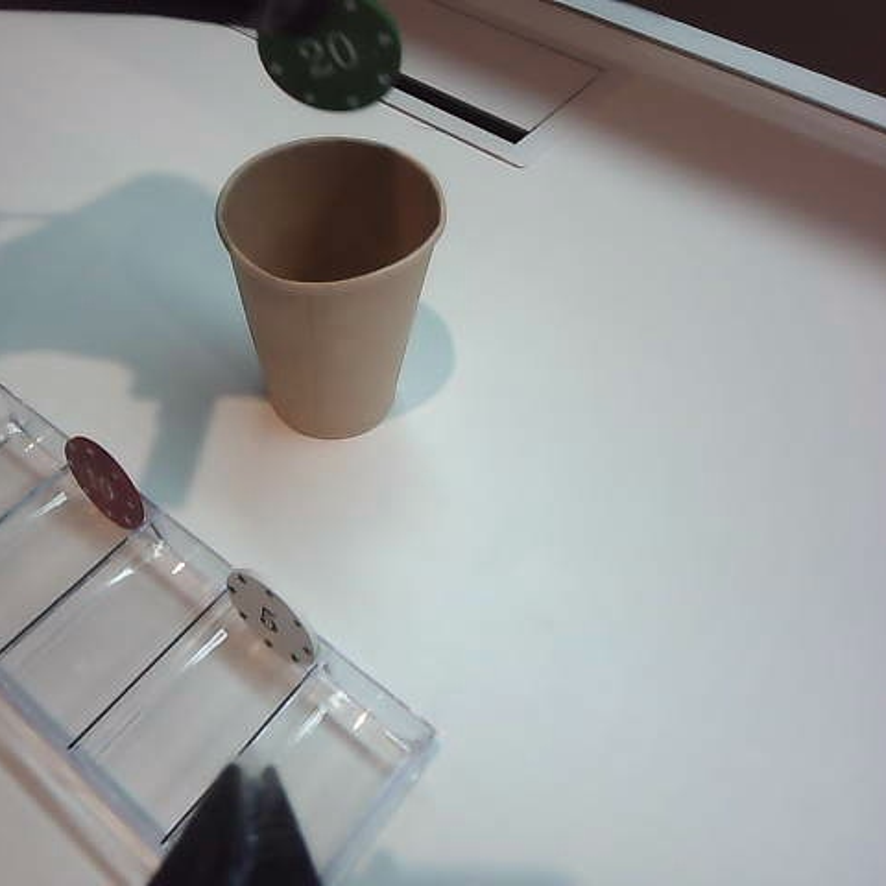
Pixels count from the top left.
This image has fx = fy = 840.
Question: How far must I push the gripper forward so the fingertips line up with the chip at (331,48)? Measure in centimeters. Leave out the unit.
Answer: 18

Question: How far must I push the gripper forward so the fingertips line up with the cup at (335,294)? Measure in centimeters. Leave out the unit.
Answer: 18

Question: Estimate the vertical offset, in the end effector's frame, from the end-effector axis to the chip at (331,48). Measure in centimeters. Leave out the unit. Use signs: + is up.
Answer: 5

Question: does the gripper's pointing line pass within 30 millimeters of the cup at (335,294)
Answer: yes

